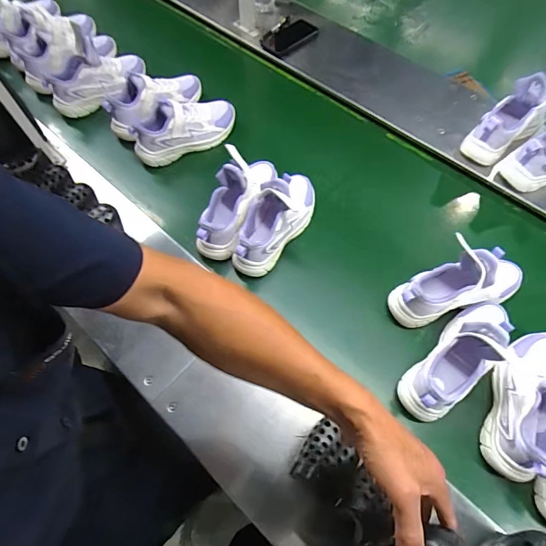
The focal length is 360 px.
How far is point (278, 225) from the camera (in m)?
0.667
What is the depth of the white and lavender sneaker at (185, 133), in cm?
84.9
